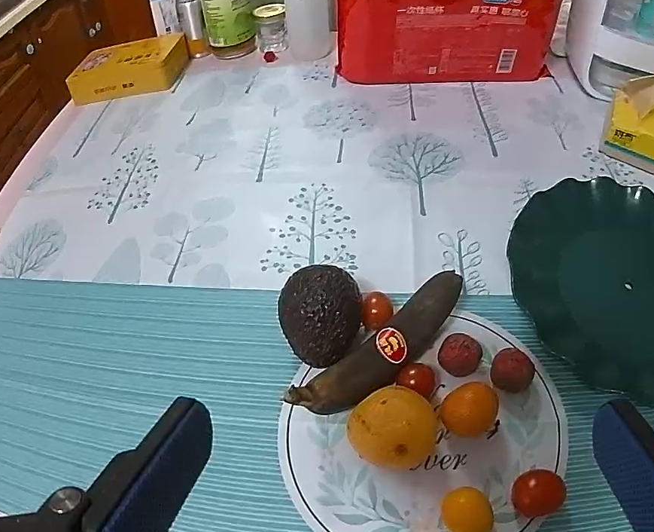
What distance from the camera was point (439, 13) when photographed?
1.532ft

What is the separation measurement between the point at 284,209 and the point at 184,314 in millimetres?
138

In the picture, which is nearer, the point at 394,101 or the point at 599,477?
the point at 599,477

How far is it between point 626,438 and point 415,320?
230 mm

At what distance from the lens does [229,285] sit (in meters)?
0.386

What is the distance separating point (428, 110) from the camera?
1.710ft

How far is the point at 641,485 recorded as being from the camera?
0.236 feet

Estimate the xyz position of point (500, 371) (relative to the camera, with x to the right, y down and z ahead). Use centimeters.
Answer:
(11.7, 7.3, 29.6)

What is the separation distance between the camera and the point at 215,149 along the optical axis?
505mm

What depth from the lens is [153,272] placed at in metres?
0.404

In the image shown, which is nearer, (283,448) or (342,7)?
(283,448)

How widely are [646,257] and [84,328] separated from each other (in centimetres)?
51.7

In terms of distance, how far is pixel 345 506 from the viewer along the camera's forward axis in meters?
0.270

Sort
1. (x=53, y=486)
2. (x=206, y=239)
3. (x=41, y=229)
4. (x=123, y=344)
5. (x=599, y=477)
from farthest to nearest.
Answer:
(x=41, y=229)
(x=206, y=239)
(x=123, y=344)
(x=53, y=486)
(x=599, y=477)

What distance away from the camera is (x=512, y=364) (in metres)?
0.292

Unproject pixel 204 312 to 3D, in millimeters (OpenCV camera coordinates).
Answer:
(-102, 37, 372)

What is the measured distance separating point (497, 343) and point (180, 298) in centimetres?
26.1

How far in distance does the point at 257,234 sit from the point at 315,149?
5.07 inches

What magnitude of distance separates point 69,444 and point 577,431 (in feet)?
1.265

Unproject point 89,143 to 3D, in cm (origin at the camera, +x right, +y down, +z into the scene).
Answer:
(-32.3, -16.1, 55.0)

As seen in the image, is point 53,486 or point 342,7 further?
point 342,7

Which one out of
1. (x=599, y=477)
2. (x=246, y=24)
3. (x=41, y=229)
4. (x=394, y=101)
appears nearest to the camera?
(x=599, y=477)

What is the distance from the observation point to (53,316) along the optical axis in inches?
15.10
